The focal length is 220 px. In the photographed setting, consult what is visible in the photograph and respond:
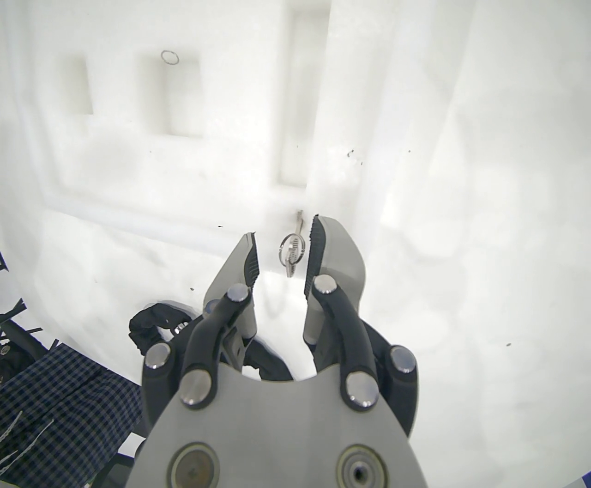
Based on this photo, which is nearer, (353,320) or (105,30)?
(353,320)

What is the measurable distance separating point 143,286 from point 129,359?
197 mm

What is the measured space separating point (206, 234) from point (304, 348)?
0.168 metres

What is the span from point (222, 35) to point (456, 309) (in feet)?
0.860

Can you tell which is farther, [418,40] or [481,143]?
[481,143]

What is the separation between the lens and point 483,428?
217 mm

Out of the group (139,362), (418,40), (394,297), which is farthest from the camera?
(139,362)

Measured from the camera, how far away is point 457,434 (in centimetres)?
23.0

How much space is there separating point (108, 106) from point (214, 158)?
9.3 cm

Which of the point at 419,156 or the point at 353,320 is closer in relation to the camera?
the point at 353,320

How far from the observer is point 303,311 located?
224 mm

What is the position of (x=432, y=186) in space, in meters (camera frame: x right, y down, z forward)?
(0.101, -0.031, 0.151)

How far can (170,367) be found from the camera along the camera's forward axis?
2.49 inches

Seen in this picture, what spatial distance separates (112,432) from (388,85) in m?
0.945

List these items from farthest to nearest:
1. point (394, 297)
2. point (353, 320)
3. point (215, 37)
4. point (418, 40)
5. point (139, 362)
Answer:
point (139, 362)
point (394, 297)
point (215, 37)
point (418, 40)
point (353, 320)

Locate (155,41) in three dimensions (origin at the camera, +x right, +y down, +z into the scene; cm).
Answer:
(-8.7, -12.2, 13.3)

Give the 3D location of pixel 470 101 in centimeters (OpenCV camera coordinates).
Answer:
(11.2, -8.0, 12.7)

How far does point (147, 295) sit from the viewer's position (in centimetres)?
28.0

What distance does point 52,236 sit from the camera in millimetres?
296

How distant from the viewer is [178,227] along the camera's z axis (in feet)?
0.588

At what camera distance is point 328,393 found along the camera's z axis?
57 mm

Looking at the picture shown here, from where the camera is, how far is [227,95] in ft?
0.449

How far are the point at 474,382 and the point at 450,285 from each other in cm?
12.1
